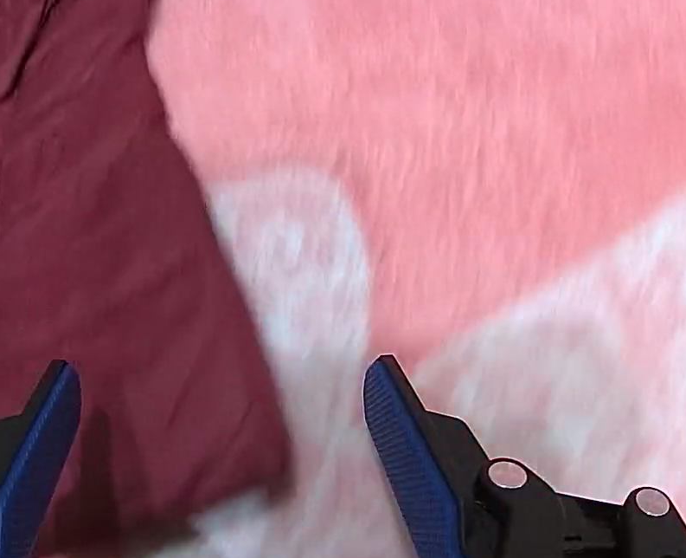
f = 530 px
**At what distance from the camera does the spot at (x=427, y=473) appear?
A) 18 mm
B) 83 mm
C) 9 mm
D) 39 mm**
B

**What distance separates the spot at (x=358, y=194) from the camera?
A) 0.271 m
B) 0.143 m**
B

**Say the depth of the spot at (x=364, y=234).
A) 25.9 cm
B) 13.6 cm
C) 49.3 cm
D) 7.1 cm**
B

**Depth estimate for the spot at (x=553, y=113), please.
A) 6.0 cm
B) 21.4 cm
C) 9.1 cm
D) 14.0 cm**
D

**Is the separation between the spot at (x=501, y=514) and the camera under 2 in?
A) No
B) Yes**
A

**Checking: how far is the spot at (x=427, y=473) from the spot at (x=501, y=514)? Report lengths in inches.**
0.6 in

